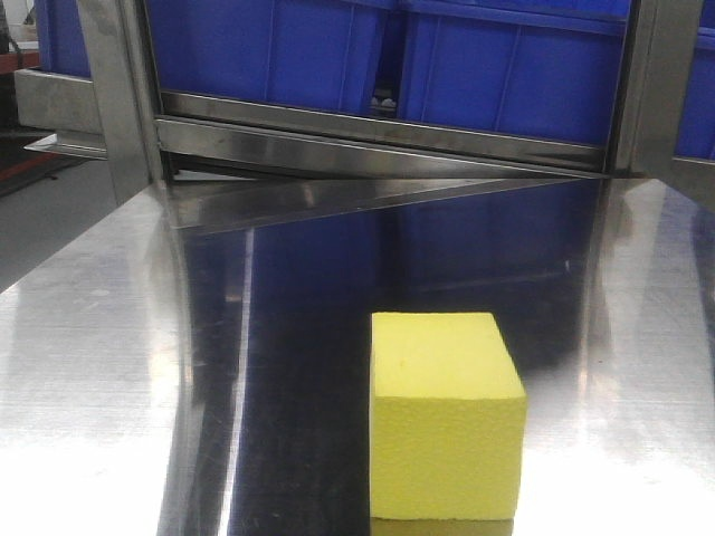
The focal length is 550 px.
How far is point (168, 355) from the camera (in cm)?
33.8
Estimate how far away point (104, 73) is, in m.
0.649
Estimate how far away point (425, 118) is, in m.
0.739
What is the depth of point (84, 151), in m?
0.766
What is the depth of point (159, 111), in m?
0.704
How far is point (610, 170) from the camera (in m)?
0.696
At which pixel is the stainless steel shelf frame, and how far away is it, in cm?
(215, 164), 76.9 cm
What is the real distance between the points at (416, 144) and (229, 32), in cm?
28.3
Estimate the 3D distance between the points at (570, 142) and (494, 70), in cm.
14.2
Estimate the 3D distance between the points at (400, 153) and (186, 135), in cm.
27.3
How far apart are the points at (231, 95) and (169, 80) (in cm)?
8.8
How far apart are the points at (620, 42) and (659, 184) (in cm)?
17.8
